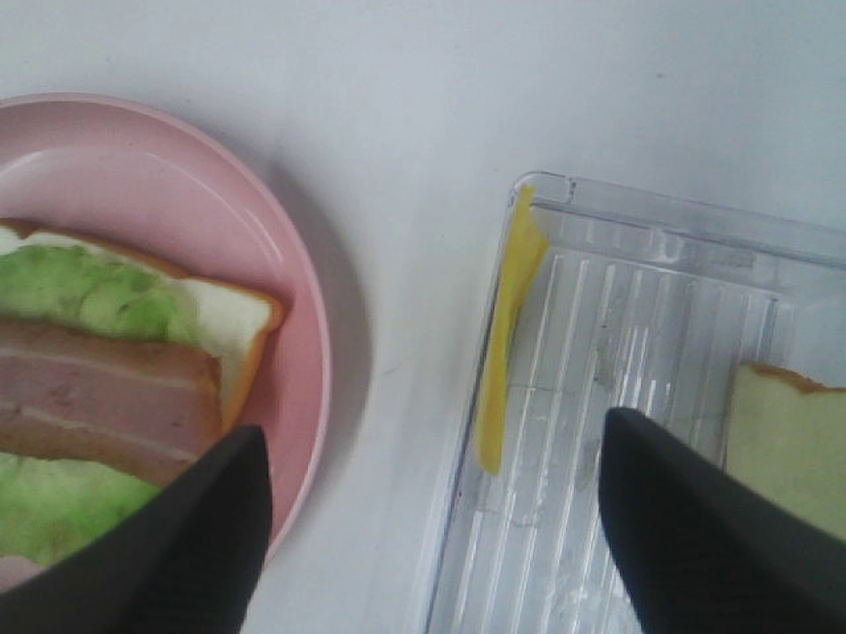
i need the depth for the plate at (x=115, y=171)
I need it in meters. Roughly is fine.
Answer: 0.27m
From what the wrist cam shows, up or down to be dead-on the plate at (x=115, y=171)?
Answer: up
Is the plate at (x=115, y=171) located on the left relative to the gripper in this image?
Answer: yep
